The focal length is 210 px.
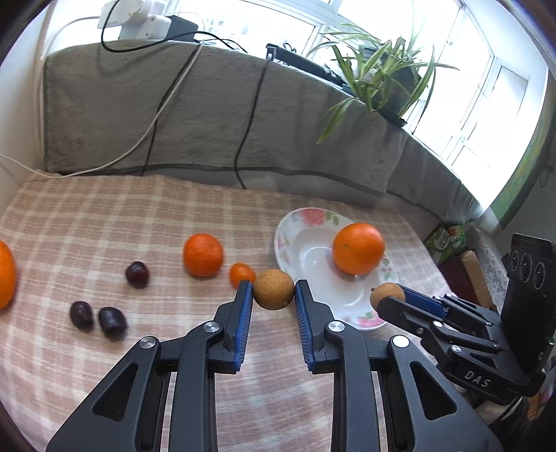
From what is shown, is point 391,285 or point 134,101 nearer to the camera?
point 391,285

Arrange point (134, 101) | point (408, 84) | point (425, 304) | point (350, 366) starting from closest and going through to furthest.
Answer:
1. point (350, 366)
2. point (425, 304)
3. point (134, 101)
4. point (408, 84)

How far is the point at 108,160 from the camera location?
24.3cm

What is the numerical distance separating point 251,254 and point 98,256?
0.564 feet

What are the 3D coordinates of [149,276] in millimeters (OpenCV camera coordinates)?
(-115, 42, 171)

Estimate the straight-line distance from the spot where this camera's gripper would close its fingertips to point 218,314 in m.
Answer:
0.05

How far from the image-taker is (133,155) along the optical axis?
9.97 inches

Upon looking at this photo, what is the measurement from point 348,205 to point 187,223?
31.9cm

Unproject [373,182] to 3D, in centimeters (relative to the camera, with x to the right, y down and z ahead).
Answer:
(18.8, -9.1, 36.5)

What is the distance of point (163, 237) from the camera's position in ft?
0.69

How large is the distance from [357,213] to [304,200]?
12.8 cm

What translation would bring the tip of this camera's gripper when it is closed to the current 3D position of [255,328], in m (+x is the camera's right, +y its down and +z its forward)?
(-0.017, 0.055, 0.051)

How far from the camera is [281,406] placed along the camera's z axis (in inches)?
5.19

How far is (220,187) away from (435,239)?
843mm

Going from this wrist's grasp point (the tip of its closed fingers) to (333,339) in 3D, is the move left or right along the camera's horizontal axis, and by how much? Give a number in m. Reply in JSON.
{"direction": "right", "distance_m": 0.023}

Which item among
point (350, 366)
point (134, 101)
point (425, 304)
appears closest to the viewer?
point (350, 366)

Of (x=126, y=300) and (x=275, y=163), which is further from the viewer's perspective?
(x=275, y=163)

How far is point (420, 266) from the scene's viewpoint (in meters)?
0.36

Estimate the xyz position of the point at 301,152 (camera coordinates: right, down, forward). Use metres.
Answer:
(0.046, -0.128, 0.332)

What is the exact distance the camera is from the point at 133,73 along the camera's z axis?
0.17 metres

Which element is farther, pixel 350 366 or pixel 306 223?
pixel 306 223

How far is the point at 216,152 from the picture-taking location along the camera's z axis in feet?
0.96

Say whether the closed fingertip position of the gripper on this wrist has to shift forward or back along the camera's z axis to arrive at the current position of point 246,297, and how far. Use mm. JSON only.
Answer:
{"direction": "back", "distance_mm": 27}

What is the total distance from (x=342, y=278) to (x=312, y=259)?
0.05 m

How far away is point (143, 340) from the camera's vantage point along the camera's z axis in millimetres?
65

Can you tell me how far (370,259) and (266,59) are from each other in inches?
11.19

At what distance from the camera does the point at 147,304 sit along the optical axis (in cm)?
15.7
